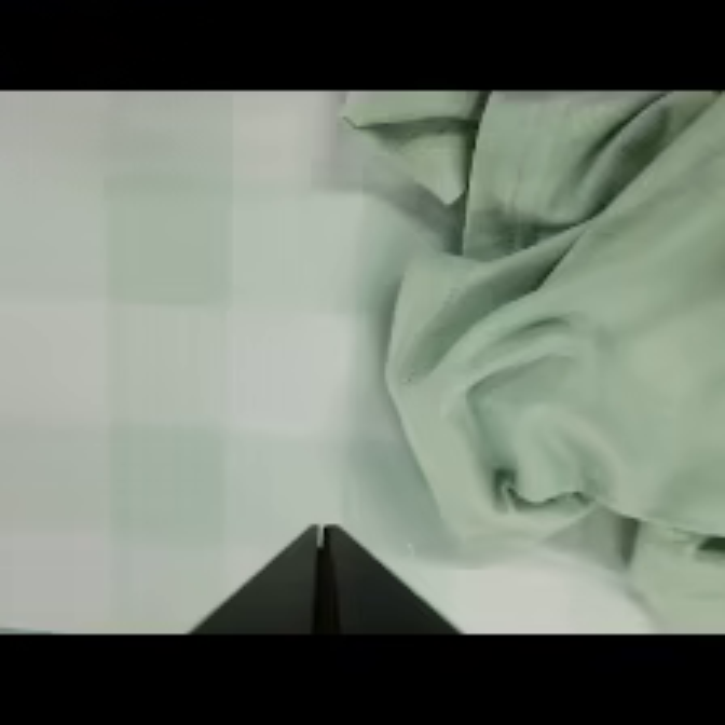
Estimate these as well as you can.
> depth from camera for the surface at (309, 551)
17.4 cm
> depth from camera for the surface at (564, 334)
24.0 cm
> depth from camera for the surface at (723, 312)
23.7 cm
